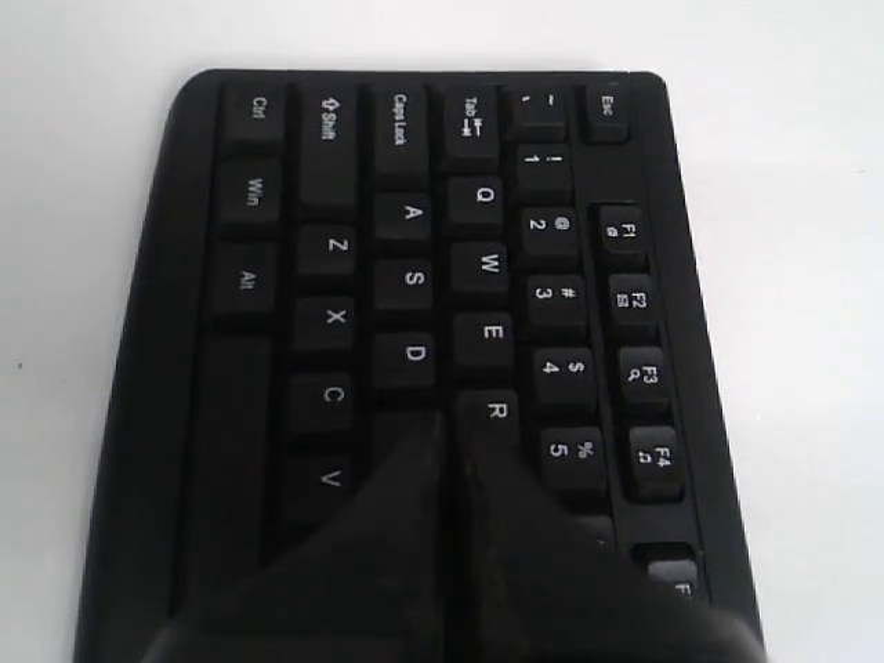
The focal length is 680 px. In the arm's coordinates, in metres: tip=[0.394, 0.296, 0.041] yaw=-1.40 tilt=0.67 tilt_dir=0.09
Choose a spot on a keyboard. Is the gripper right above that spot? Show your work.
Keyboard: at (379, 252)
Spot straight below the gripper: (434, 500)
Gap right in the image ≈ -0.015 m
Gap up in the image ≈ 0.060 m
Image right, in the arm's axes = (cos(yaw), sin(yaw)) = (cos(-1.40), sin(-1.40)) = (0.170, -0.985)
Image up, in the arm's axes = (-sin(yaw), cos(yaw)) = (0.985, 0.170)
Move = gap right × image right + gap up × image up = -0.015 × (0.170, -0.985) + 0.060 × (0.985, 0.170) = (0.057, 0.025) m
Goal = tip + move = (0.394, 0.296) + (0.057, 0.025) = (0.451, 0.321) m
Length of the move = √(0.057² + 0.025²) = 0.062 m
Lined up (within 0.02 m)? 0.062 ≥ 0.02, so no
